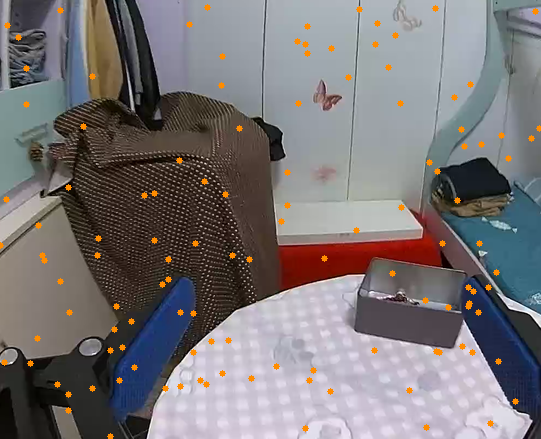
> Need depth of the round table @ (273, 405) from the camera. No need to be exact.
~13 in
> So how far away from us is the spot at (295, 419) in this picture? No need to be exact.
~13 in
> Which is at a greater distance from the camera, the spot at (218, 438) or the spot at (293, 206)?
the spot at (293, 206)
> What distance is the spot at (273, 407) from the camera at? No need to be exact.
~13 in
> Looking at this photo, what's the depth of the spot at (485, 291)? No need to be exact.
~4 in
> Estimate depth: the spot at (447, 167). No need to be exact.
~53 in
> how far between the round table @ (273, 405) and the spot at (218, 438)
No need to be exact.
~3 in
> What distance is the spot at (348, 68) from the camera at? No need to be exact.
~51 in
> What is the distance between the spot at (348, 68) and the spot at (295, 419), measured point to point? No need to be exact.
~52 in
